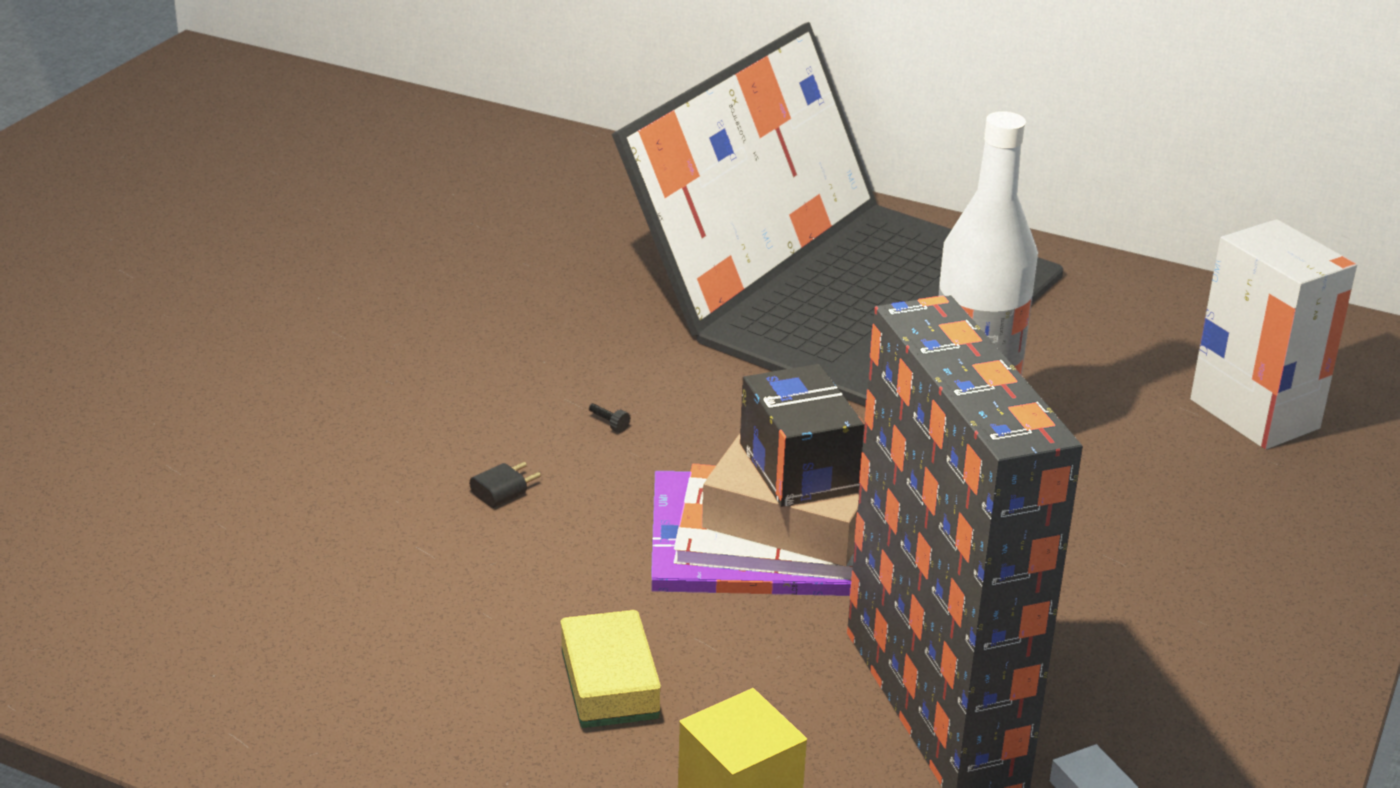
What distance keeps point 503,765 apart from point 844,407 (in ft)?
1.235

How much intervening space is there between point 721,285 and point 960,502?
652 millimetres

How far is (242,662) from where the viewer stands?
59.11 inches

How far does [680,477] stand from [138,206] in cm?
73.0

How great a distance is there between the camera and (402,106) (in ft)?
7.579

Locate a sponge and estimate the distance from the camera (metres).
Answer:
(610,669), 1.458 metres

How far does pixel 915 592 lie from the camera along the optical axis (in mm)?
1403

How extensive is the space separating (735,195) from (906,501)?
2.042 ft

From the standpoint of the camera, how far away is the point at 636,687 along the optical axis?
1.443 m

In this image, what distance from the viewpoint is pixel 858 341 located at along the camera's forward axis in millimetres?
1884

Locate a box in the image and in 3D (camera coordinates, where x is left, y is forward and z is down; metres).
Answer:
(1272, 332), at (-0.480, 1.728, -0.052)

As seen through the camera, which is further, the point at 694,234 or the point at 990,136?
the point at 694,234

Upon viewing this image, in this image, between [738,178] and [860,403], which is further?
[738,178]

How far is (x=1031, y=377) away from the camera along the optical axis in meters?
1.863

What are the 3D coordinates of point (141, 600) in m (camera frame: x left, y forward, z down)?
(0.422, 1.558, 0.156)

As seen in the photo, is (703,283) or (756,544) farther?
(703,283)

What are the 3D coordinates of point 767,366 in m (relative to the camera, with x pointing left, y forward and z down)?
(-0.061, 1.857, -0.025)

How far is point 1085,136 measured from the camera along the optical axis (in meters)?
2.030

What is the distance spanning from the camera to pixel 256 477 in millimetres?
1698
